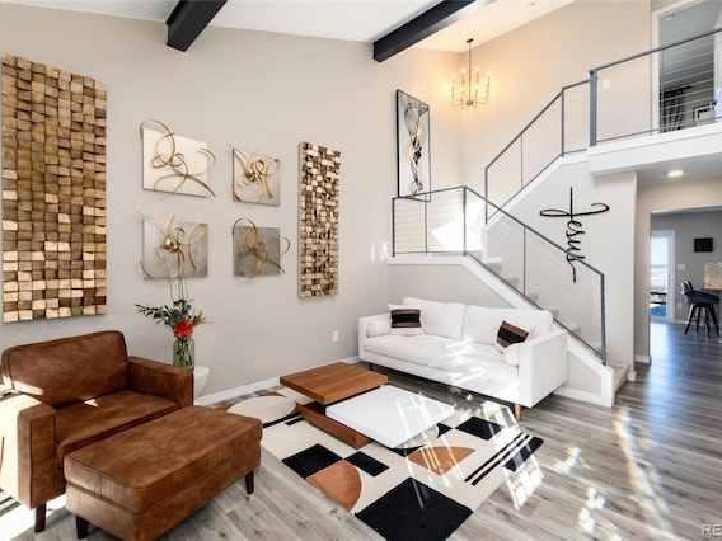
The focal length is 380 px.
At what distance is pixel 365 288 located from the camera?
5.31m

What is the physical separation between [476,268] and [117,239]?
12.2 ft

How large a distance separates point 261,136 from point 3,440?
3.21 meters

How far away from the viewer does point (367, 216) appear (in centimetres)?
532

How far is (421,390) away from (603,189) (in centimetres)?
333

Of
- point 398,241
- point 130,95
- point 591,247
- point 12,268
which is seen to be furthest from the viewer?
point 398,241

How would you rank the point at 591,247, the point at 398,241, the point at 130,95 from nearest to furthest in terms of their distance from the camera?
the point at 130,95
the point at 591,247
the point at 398,241

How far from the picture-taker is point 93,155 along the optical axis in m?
3.07

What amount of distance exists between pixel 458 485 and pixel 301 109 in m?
4.10

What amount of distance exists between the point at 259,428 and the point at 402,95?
16.7ft

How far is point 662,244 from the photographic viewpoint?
898cm

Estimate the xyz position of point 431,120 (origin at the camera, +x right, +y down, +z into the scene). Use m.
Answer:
(1.21, -2.56, 6.38)

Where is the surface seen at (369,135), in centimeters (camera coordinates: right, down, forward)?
(12, -190, 530)

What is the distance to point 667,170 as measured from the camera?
430 centimetres

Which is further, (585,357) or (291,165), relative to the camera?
(291,165)

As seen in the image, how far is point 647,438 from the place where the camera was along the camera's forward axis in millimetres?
2895

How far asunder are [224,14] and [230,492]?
4034mm

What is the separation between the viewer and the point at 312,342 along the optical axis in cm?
468

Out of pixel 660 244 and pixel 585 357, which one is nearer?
pixel 585 357

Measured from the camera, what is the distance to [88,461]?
1.88 meters

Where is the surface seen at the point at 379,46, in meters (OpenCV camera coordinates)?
(0.26, -3.03, 5.10)

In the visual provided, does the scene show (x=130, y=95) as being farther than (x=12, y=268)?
Yes

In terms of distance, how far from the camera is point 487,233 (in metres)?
5.89
